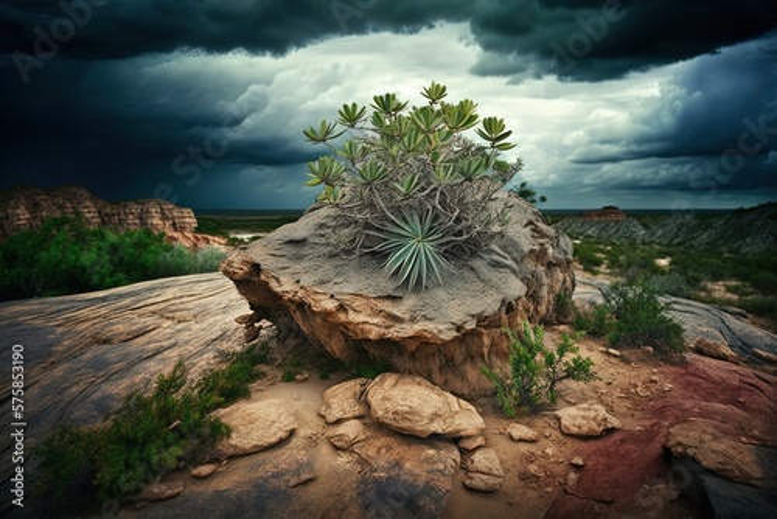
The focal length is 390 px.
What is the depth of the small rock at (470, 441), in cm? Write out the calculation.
Endpoints: (457, 446), (486, 439)
Real span ≈ 35.9 cm
Span in the image = √((486 − 457)² + (446 − 439)²) = 30 px
Depth = focal length × real span / span in the image = 390 × 35.9 / 30 = 466.7 cm
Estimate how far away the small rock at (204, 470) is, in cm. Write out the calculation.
Endpoints: (190, 475), (219, 465)
Real span ≈ 34.3 cm
Span in the image = √((219 − 190)² + (475 − 465)²) = 31 px
Depth = focal length × real span / span in the image = 390 × 34.3 / 31 = 431.5 cm
